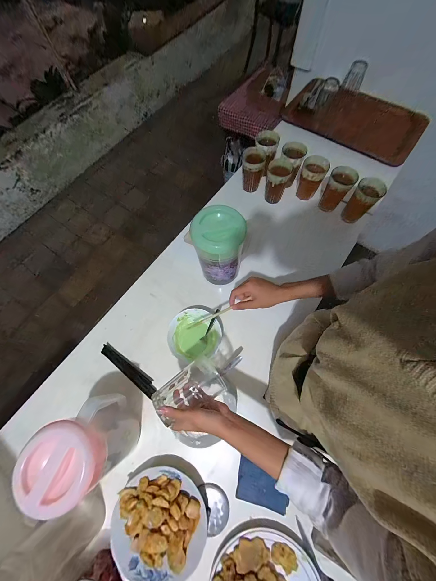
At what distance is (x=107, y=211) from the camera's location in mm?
1801

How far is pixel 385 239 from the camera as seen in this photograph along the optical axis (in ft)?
4.119

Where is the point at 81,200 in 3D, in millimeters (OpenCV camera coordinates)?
(-1105, -730, 1760)

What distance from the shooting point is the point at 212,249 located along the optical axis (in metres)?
0.477

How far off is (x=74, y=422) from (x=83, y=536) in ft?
1.092

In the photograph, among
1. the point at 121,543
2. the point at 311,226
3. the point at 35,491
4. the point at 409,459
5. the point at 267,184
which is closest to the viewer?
the point at 409,459

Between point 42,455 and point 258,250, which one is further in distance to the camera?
point 258,250

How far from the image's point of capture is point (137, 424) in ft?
1.746

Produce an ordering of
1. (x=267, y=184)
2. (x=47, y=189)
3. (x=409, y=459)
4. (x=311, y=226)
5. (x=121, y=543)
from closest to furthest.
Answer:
(x=409, y=459) < (x=121, y=543) < (x=267, y=184) < (x=311, y=226) < (x=47, y=189)

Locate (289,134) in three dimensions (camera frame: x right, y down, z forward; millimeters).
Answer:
(308, -667, 929)

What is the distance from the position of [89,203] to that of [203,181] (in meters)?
0.958

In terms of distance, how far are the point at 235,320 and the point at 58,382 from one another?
518 millimetres

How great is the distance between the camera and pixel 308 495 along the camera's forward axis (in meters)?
0.306

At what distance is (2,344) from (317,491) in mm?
1929

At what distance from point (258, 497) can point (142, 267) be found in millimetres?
1758

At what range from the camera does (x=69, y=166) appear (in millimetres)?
1843

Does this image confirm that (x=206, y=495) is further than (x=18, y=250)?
No

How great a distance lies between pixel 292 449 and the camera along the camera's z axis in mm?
339

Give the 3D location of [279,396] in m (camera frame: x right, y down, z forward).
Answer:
(0.128, 0.222, 0.452)

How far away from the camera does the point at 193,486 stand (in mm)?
476

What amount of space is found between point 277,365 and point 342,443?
0.803 feet

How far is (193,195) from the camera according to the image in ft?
5.927

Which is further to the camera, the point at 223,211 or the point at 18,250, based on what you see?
the point at 18,250
